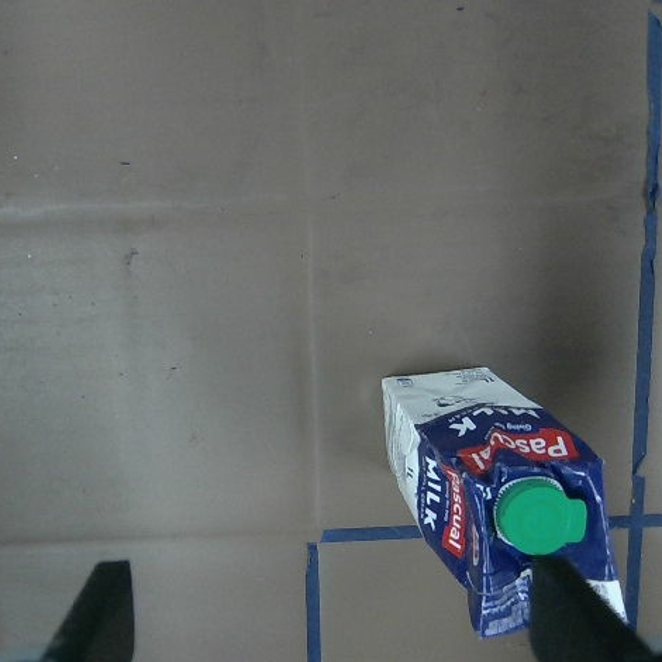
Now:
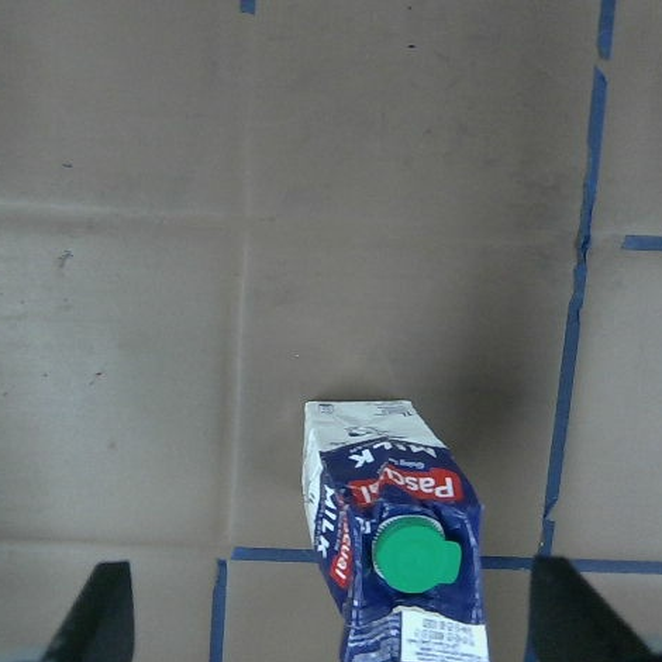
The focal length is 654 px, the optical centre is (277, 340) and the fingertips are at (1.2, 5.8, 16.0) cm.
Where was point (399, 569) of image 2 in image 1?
[524, 532]
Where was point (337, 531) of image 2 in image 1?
[445, 502]
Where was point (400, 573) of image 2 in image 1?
[526, 536]
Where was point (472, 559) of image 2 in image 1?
[599, 515]
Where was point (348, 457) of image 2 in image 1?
[448, 426]
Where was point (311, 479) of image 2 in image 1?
[407, 453]
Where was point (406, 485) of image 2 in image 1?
[517, 448]
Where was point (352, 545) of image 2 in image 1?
[470, 513]
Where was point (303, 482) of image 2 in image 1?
[393, 458]
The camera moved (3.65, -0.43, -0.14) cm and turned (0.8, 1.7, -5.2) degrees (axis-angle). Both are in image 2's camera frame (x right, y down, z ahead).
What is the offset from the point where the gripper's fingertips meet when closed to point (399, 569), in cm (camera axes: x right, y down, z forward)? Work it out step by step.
Same point in image 1: (524, 532)
Lens distortion: small
With the camera's turn undone = (524, 532) rotated by (-0.8, -1.7, 5.2) degrees = (484, 561)
Disparity in x = 484 - 399 = 85 px
Pixels from centre = 484 - 277 = 207 px
Depth = (focal length * move right - pixels from centre * move ahead) / disparity = (654 * 3.65 - 207 * (-0.14)) / 85 = (2387.1 - (-28.98)) / 85 = 2416.08 / 85 = 28.4 cm
Right of the camera = (x - centre x) * depth / focal length = (399 - 277) * 28.4 / 654 = 5.3 cm
Down from the camera = (y - centre y) * depth / focal length = (569 - 340) * 28.4 / 654 = 9.9 cm
Offset = (right, down, depth) - fingertips = (5.3, 9.9, 28.4) - (1.2, 5.8, 16.0) = (4.1, 4.1, 12.4) cm
Is that point where the fingertips would close? no
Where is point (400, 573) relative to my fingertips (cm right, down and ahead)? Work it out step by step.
Same point in image 1: (526, 536)
Lens distortion: small
With the camera's turn undone = (526, 536) rotated by (-0.8, -1.7, 5.2) degrees = (486, 565)
Disparity in x = 486 - 400 = 86 px
Pixels from centre = 486 - 277 = 209 px
Depth = (focal length * move right - pixels from centre * move ahead) / disparity = (654 * 3.65 - 209 * (-0.14)) / 86 = (2387.1 - (-29.26)) / 86 = 2416.36 / 86 = 28.1 cm
Right of the camera = (x - centre x) * depth / focal length = (400 - 277) * 28.1 / 654 = 5.3 cm
Down from the camera = (y - centre y) * depth / focal length = (573 - 340) * 28.1 / 654 = 10.0 cm
Offset = (right, down, depth) - fingertips = (5.3, 10.0, 28.1) - (1.2, 5.8, 16.0) = (4.1, 4.2, 12.1) cm
Is that point where the fingertips would close? no
